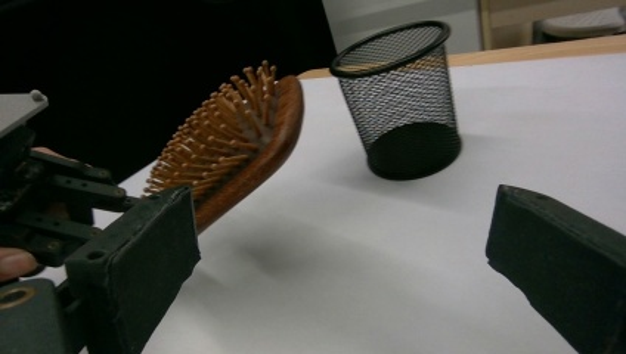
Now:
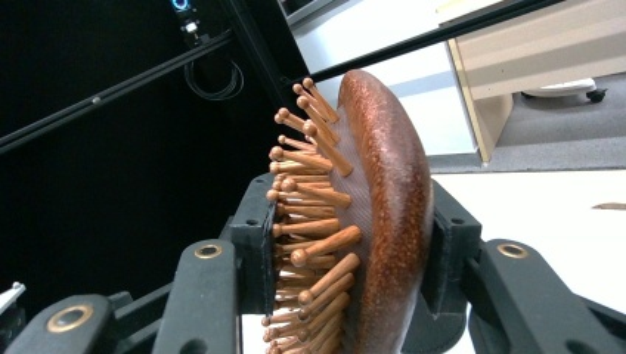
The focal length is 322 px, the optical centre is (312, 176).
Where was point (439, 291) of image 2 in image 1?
on the gripper
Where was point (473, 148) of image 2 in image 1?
hidden
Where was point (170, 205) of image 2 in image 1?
[161, 111]
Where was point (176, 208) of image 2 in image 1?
[167, 115]
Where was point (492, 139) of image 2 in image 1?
hidden
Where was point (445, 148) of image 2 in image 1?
hidden
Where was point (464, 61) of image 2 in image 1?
out of view
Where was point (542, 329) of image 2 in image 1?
on the gripper
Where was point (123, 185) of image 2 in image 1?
[111, 81]
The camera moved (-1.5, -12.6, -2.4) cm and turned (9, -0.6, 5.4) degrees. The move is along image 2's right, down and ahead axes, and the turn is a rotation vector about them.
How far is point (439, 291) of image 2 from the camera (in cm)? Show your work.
Same point in image 1: it moves with the camera, so can't triangulate
Depth by eye ≈ 8.0 cm
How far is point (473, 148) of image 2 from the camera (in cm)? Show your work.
Same point in image 1: hidden, so can't triangulate
Depth by eye ≈ 146.6 cm
